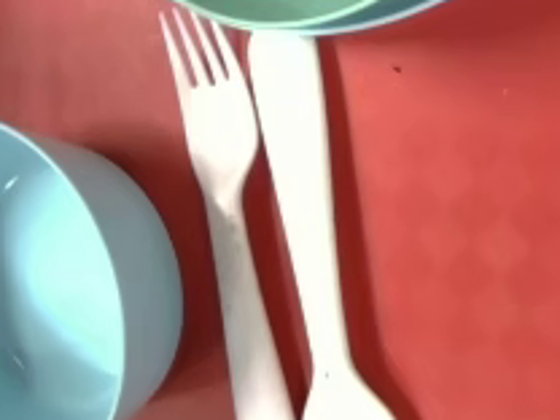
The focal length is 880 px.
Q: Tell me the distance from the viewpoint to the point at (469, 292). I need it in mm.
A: Maybe 242 mm.
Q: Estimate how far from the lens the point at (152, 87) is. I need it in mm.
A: Estimated at 287 mm.
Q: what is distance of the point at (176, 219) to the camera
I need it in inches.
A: Somewhere near 11.4 in.
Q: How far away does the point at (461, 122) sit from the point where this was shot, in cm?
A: I'd estimate 23.7 cm.
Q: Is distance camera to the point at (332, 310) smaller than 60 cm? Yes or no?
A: Yes
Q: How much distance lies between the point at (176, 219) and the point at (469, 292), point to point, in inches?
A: It comes to 4.0 in.
